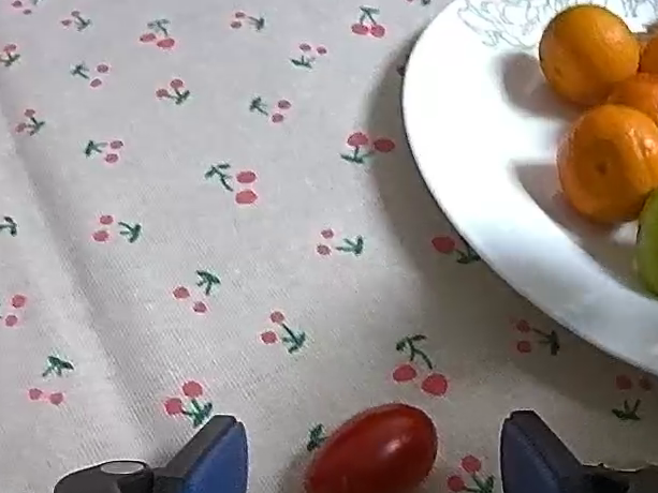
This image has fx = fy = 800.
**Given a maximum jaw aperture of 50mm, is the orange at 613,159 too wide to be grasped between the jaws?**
No

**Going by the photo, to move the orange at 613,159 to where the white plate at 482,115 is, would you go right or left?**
left

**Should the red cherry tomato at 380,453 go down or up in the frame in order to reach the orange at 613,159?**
up

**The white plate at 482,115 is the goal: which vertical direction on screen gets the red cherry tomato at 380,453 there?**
up

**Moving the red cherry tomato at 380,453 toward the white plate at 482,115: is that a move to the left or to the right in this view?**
right

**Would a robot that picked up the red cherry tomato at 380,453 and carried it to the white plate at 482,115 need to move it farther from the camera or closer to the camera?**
farther

